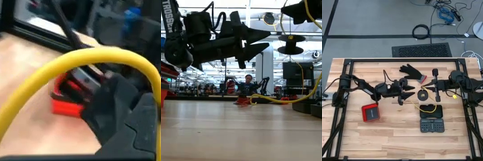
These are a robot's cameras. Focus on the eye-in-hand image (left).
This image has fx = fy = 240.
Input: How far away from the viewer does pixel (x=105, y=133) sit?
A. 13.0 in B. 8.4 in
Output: B
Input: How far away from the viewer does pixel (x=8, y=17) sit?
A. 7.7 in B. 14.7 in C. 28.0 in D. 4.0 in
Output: C
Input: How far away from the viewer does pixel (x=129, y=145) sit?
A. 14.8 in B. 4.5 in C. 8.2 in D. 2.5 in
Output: D
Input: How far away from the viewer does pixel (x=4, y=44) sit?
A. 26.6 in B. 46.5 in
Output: A
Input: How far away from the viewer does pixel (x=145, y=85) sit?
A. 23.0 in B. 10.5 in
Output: B
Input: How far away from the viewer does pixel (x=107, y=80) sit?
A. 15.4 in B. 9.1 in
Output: B
